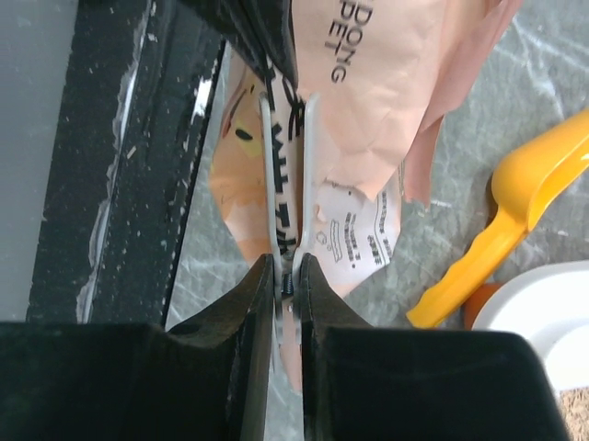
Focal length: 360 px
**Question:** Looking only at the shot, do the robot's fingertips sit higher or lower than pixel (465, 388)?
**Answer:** higher

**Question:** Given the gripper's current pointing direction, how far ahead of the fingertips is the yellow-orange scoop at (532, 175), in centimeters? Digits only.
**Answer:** 10.1

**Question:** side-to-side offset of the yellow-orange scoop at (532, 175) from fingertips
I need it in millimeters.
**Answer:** right by 164

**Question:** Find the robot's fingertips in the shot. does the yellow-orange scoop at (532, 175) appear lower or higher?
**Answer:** higher

